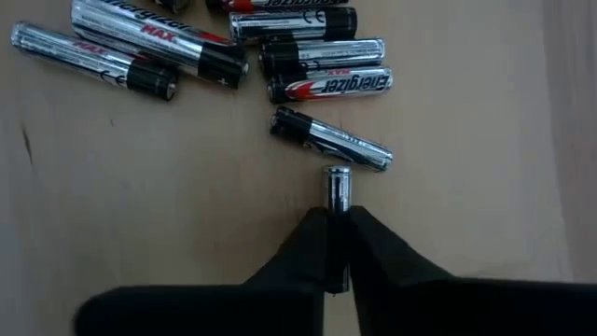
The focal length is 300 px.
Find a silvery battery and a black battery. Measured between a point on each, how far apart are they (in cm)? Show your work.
Silvery battery: at (115, 23), depth ~ 7.9 cm
Black battery: at (326, 23), depth ~ 9.1 cm
Gap across the image ~ 5.7 cm
Depth gap = 9.1 - 7.9 = 1.2 cm
Distance = sqrt(gap across the image**2 + depth gap**2) = sqrt(5.7**2 + 1.2**2) = 5.8 cm
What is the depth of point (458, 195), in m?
0.105
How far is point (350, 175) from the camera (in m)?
0.097
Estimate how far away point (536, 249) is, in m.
0.112
